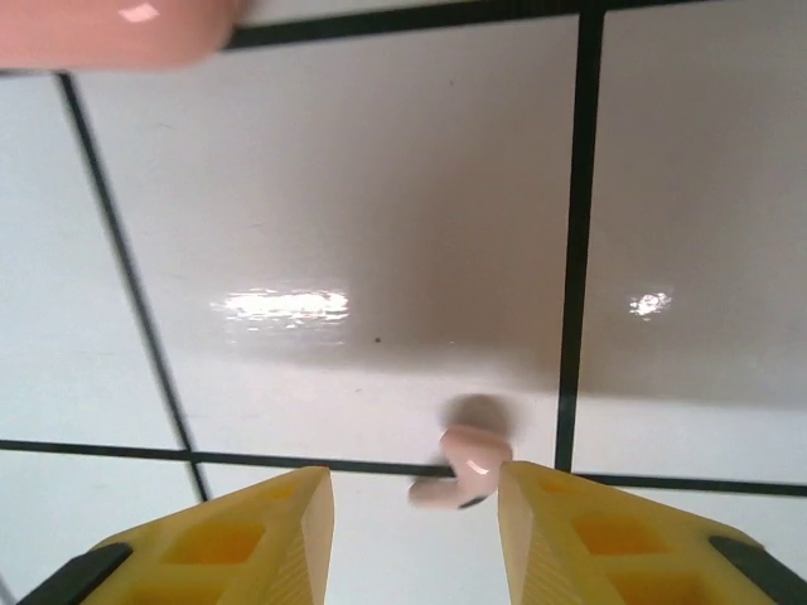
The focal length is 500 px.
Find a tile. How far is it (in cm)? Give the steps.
Pixel: (346, 221)
Opposite edges: (134, 244), (564, 239)
Apparent size = √((564 − 134)² + (244 − 239)²) = 430 px
Physical size ≈ 9.3 cm
Depth = focal length × physical size ÷ apparent size = 500 × 9.3 ÷ 430 = 10.8 cm
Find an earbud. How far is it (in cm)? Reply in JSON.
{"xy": [477, 453], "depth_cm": 11.1}
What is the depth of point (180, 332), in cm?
12.0
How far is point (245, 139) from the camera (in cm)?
9.7
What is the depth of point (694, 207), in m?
0.089
